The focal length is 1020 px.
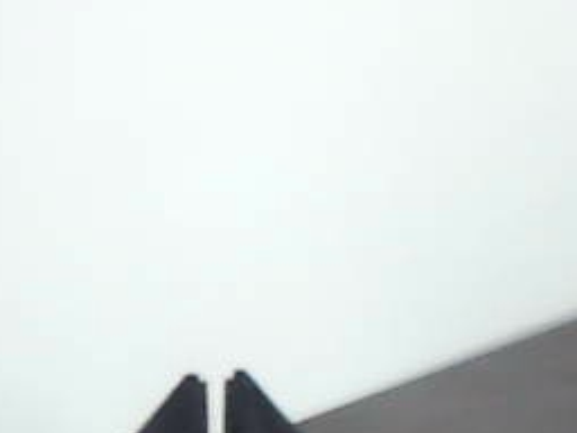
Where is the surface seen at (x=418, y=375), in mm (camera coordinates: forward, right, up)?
(881, 108, -133)

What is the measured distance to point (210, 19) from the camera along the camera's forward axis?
2.447ft

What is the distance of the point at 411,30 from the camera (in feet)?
2.662

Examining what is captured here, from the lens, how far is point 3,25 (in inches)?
27.12

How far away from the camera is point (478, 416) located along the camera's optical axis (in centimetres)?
81.6

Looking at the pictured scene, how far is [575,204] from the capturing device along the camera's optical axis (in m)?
0.913

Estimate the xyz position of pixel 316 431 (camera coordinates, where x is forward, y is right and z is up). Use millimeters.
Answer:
(833, 22, -172)

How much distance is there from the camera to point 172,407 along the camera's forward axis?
111mm

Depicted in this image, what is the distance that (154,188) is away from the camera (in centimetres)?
74.9

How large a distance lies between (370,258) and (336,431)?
0.140m

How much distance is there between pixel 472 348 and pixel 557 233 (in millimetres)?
126

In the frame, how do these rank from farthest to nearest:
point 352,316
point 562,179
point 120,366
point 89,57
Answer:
1. point 562,179
2. point 352,316
3. point 120,366
4. point 89,57

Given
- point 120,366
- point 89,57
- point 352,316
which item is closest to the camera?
point 89,57

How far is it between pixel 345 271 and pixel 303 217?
61 mm

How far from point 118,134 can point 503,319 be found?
383mm

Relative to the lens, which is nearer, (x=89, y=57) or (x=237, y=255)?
(x=89, y=57)

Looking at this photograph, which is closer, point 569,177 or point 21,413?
point 21,413

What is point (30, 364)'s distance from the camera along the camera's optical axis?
73.7 centimetres

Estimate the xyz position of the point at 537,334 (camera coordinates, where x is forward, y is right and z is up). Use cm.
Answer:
(92.2, 21.7, -10.3)

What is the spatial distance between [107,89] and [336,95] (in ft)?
0.599

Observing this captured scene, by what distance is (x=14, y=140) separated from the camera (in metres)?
0.703

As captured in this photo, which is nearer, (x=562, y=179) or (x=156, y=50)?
(x=156, y=50)

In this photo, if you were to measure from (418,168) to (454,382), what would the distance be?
0.183 m
